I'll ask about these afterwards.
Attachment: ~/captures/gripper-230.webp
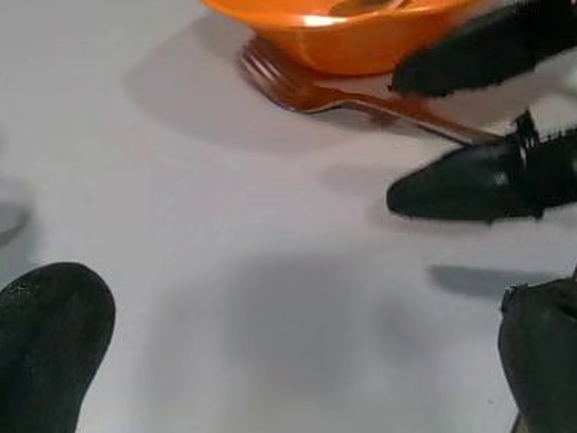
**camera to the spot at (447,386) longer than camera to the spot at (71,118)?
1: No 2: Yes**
1

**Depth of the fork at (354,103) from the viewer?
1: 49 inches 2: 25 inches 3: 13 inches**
3

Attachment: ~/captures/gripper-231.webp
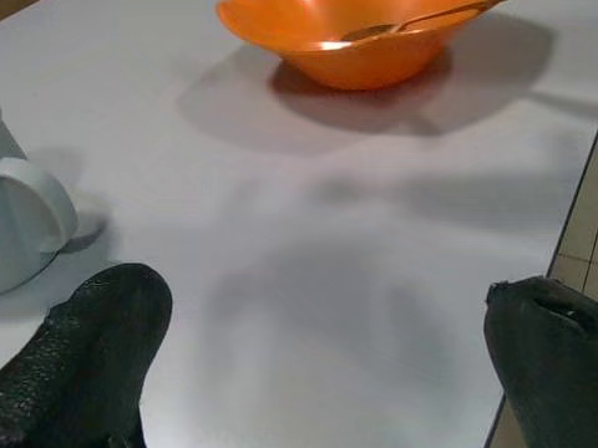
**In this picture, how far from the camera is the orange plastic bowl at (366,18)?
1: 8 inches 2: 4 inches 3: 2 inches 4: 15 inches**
4

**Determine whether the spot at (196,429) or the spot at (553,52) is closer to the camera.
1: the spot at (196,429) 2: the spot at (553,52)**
1

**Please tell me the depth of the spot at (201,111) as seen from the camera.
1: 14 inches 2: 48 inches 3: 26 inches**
1

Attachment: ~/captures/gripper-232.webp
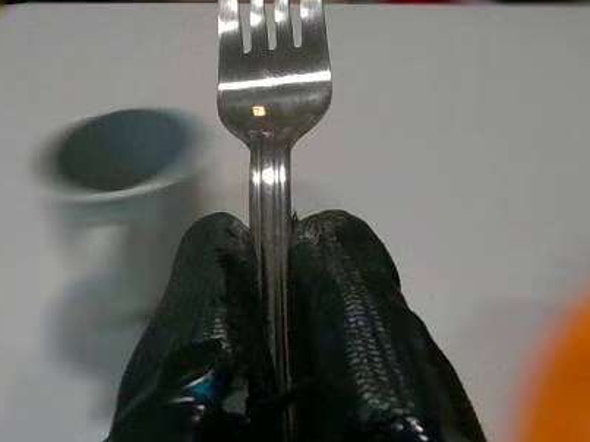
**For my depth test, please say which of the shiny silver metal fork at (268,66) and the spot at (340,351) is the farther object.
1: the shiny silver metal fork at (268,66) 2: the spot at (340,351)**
1

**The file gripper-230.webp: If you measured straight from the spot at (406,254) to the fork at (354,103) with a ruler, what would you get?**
4 inches.

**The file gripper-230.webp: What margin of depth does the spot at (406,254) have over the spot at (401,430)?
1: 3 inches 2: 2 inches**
2

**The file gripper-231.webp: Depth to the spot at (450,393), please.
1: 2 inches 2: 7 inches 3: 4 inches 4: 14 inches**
2

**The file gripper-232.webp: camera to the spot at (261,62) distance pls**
5 inches.

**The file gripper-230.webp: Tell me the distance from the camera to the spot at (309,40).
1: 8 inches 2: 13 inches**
2

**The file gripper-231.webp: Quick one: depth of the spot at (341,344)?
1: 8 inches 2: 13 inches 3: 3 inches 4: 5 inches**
1

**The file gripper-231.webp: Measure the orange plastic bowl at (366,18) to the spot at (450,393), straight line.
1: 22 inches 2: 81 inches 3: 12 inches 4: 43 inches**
3

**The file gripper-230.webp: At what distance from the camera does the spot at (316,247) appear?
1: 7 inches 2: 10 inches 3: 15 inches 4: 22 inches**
2

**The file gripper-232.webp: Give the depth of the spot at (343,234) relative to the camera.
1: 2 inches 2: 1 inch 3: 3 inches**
3

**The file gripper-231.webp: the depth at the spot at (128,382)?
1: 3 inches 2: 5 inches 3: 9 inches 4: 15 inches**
1

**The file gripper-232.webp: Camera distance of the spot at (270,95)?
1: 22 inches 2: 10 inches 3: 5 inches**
3

